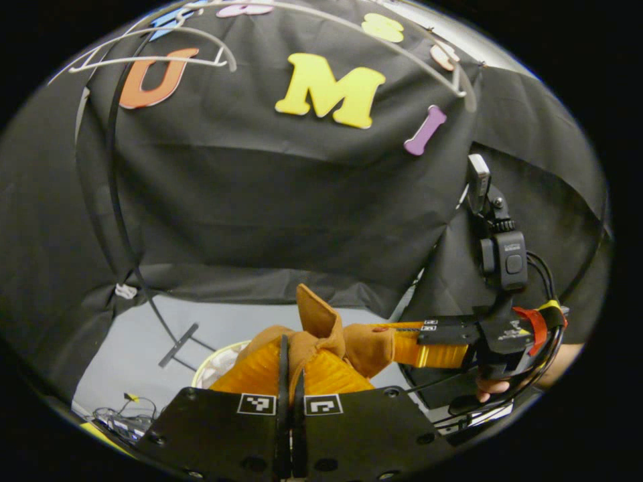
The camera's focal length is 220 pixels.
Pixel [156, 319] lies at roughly 75.2 centimetres from the camera.
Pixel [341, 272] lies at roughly 109.4 centimetres from the camera.
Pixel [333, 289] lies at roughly 115.0 centimetres from the camera.
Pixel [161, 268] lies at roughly 80.0 centimetres from the camera.
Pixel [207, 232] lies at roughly 76.6 centimetres from the camera.
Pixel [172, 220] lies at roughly 68.8 centimetres from the camera.
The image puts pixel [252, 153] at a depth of 60.6 centimetres.
